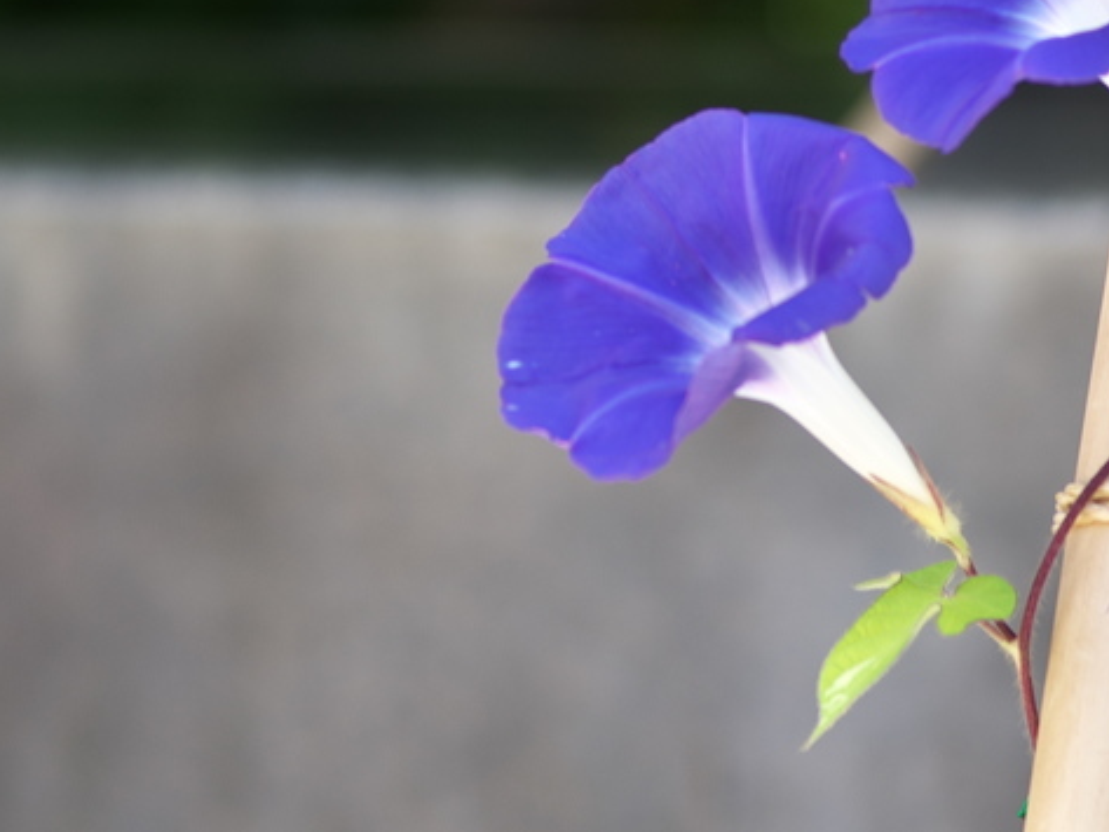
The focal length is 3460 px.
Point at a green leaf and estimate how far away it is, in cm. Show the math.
Position in the image: (878, 643)
Edges: (805, 746), (943, 561)
Apparent size = √((943 - 805)² + (746 - 561)²) = 231 px
Physical size ≈ 3.4 cm
Depth = focal length × physical size / apparent size = 3460 × 3.4 / 231 = 50.9 cm
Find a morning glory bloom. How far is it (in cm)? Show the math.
Position in the image: (713, 301)
Edges: (502, 376), (910, 233)
Apparent size = √((910 - 502)² + (376 - 233)²) = 432 px
Physical size ≈ 6.3 cm
Depth = focal length × physical size / apparent size = 3460 × 6.3 / 432 = 50.5 cm
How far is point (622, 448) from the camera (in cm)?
48.9
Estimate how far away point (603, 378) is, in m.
0.501
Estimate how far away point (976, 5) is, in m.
0.499
